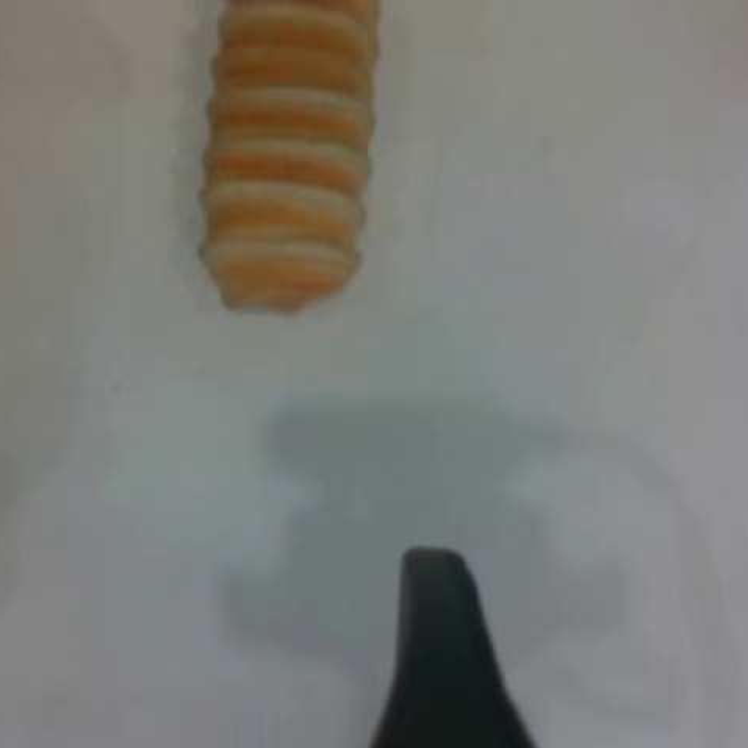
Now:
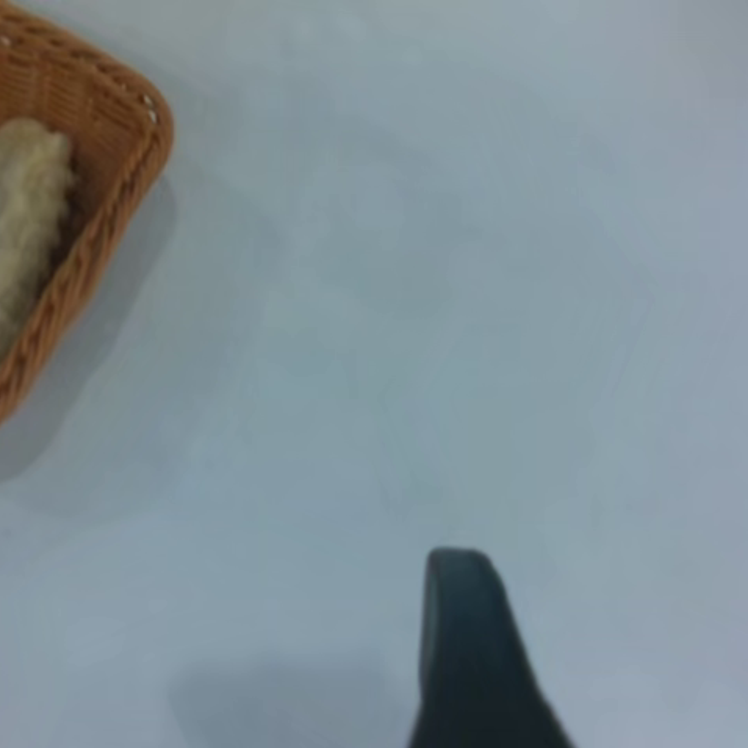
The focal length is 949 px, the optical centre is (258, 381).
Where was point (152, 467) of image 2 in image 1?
[36, 401]
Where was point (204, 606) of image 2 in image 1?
[151, 551]
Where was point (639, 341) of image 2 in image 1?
[620, 42]
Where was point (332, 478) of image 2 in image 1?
[266, 346]
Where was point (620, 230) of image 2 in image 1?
out of view
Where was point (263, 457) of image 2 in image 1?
[172, 347]
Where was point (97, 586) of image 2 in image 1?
[14, 566]
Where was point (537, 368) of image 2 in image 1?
[494, 120]
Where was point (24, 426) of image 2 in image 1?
out of view
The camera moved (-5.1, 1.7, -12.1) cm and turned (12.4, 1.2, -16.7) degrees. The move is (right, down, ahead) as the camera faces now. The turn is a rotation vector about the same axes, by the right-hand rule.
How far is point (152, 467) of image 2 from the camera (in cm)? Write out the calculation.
Match in image 1: (36, 401)
Lens distortion: small
With the camera's turn undone = (36, 401) rotated by (-12.4, -1.2, 16.7) degrees = (-16, 538)
Shift in x = -16 - 152 = -168 px
Pixels from centre = -16 - 258 = -274 px
Depth = (focal length · move right - pixels from centre · move ahead) / shift = (949 · (-5.1) - (-274) · (-12.1)) / (-168) = (-4839.9 - 3315.4) / (-168) = -8155.3 / (-168) = 48.5 cm
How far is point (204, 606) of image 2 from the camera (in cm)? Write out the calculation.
Match in image 1: (151, 551)
Lens distortion: small
With the camera's turn undone = (151, 551) rotated by (-12.4, -1.2, 16.7) degrees = (46, 728)
Shift in x = 46 - 204 = -158 px
Pixels from centre = 46 - 258 = -212 px
Depth = (focal length · move right - pixels from centre · move ahead) / shift = (949 · (-5.1) - (-212) · (-12.1)) / (-158) = (-4839.9 - 2565.2) / (-158) = -7405.1 / (-158) = 46.9 cm
